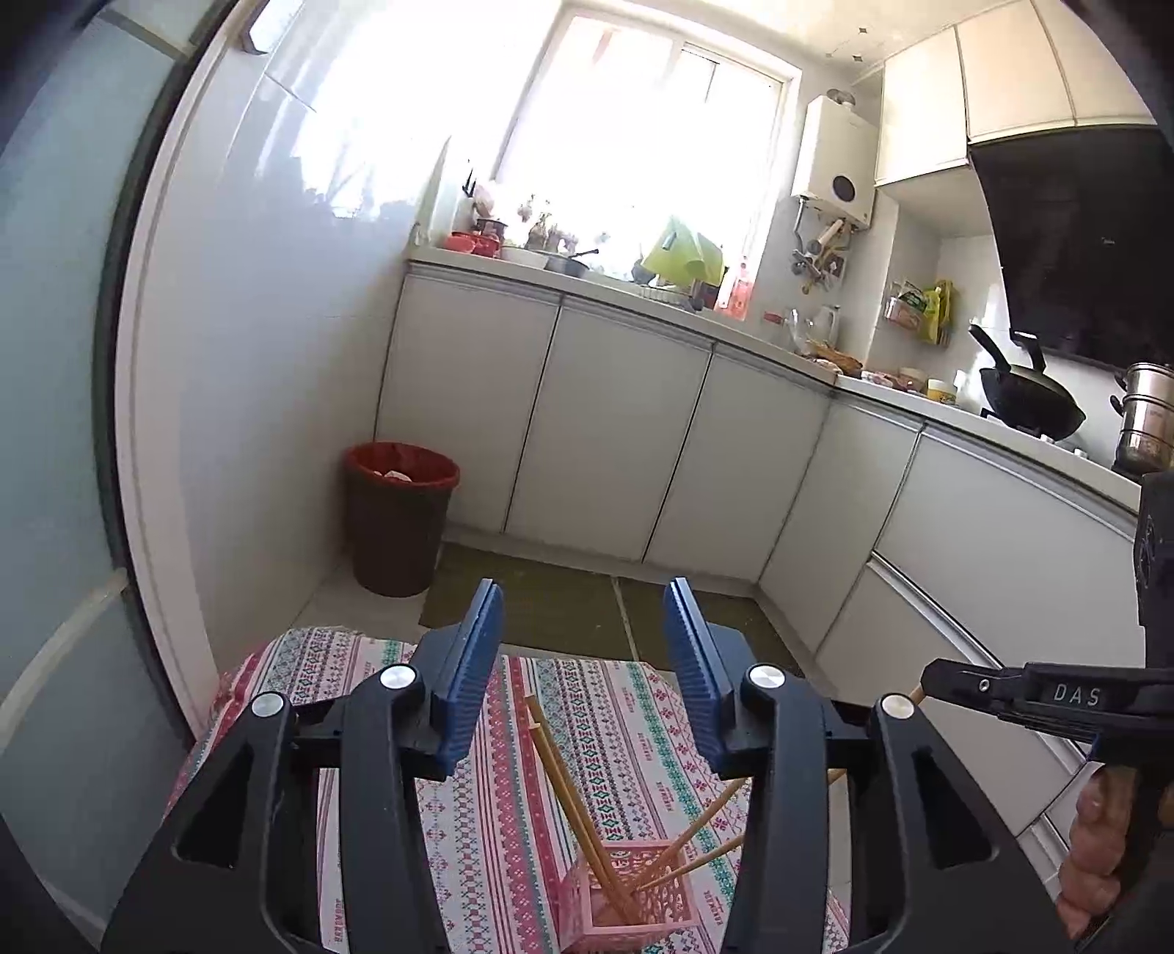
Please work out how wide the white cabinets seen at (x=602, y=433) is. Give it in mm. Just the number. 387
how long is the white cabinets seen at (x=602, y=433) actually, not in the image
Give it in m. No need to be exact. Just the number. 0.61
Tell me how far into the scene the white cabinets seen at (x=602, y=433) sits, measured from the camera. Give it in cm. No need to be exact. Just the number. 114
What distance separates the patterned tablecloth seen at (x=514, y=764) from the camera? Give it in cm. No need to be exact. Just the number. 38
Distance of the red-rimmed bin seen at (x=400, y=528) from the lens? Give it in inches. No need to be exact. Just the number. 35
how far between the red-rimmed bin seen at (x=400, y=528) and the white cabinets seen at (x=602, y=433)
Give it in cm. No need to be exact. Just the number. 54
